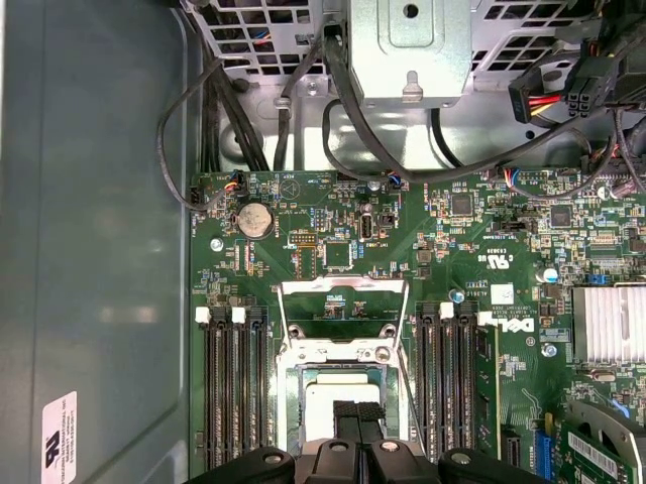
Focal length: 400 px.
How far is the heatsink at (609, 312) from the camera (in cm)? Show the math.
Physical span ≈ 4.2 cm
Edges: (609, 286), (609, 362)
Span in the image = 362 - 286 = 76 px
Distance from the camera = focal length * physical span / span in the image = 400 * 4.2 / 76 = 22.1 cm
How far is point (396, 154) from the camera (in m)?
0.25
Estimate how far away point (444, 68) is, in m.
0.16
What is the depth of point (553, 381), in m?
0.23
